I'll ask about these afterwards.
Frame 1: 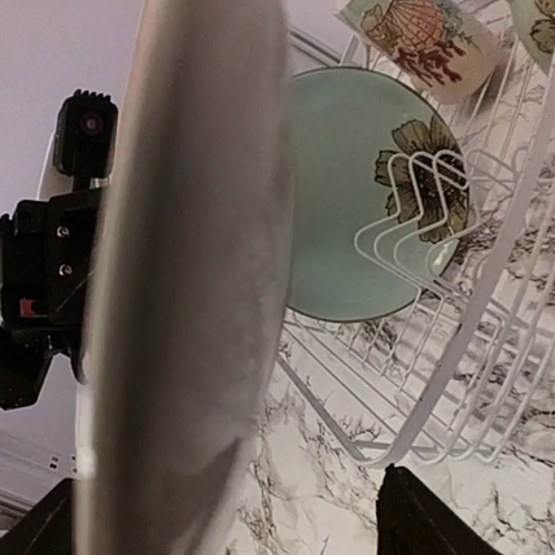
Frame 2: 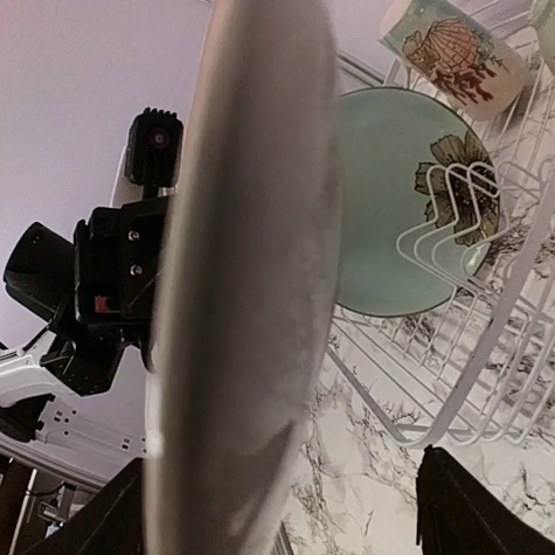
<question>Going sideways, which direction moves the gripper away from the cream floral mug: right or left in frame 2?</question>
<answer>left</answer>
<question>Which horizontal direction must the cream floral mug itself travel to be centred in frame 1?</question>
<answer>left</answer>
